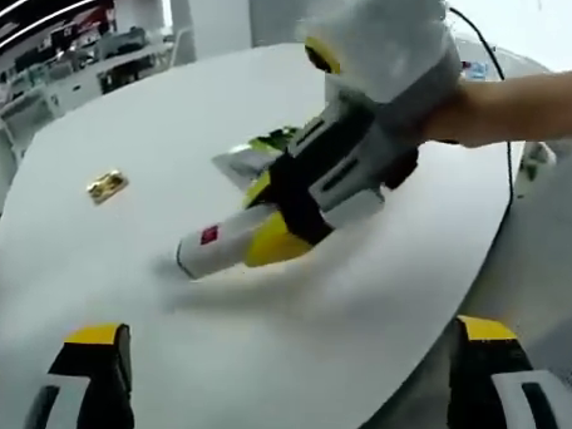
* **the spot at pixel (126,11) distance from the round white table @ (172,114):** 5888 mm
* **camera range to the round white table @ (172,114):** 526 mm
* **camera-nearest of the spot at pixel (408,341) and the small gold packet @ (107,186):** the spot at pixel (408,341)
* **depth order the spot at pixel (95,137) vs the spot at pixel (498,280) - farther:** the spot at pixel (95,137)
